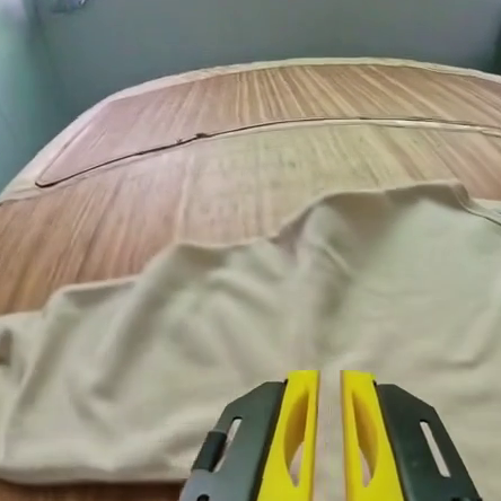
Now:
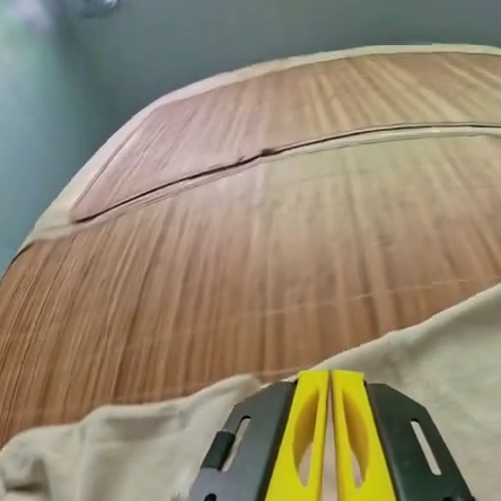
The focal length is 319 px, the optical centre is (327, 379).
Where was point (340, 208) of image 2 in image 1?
[247, 169]
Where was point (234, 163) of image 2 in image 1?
[174, 143]
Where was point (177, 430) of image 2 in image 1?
[119, 295]
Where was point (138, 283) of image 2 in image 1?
[95, 221]
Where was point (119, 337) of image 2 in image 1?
[78, 254]
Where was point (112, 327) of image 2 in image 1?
[73, 249]
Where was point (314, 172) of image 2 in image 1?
[233, 148]
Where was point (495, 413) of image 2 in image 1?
[334, 269]
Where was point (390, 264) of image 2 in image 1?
[276, 199]
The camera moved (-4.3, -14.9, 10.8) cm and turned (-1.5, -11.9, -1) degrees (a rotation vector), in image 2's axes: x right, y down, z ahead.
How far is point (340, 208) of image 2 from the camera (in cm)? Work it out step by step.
In image 1: (247, 169)
Lens distortion: too large to triangulate
Estimated depth ≈ 32.9 cm
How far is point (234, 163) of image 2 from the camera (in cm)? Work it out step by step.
In image 1: (174, 143)
Lens distortion: too large to triangulate
Estimated depth ≈ 42.7 cm
